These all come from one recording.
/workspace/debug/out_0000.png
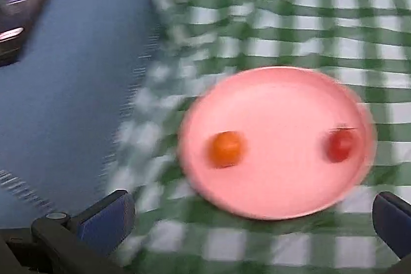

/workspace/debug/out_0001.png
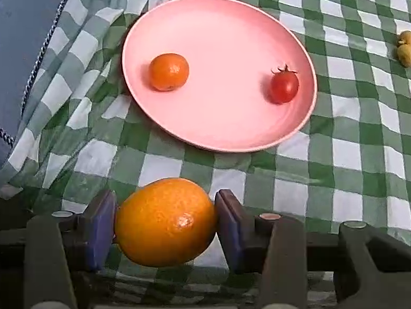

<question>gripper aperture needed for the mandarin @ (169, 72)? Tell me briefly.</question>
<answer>That'd be about 3.9 cm.</answer>
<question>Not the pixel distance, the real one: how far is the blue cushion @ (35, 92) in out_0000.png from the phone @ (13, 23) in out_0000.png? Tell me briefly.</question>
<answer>About 9.2 cm apart.</answer>
